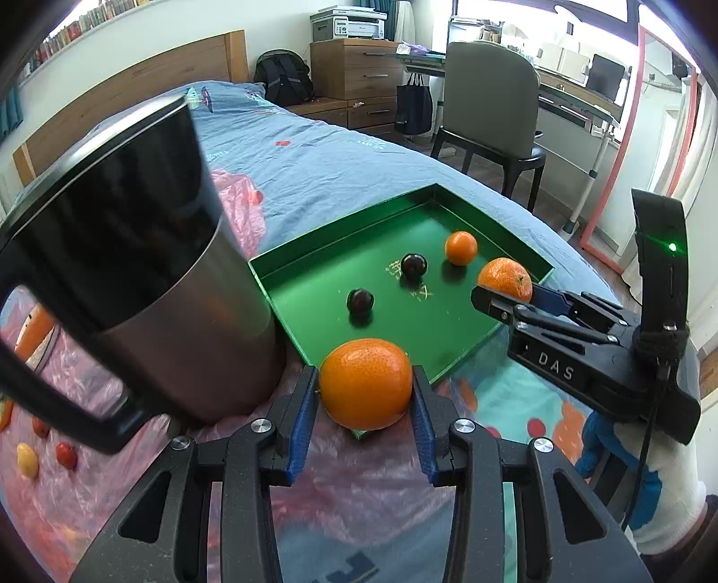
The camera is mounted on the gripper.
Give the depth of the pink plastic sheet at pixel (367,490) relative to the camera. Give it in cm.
17.1 centimeters
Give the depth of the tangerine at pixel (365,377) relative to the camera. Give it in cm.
9.6 centimeters
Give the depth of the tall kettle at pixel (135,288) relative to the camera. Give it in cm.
9.4 centimeters
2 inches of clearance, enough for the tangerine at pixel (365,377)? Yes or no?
yes
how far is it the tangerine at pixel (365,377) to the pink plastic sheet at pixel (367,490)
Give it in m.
0.136 meters
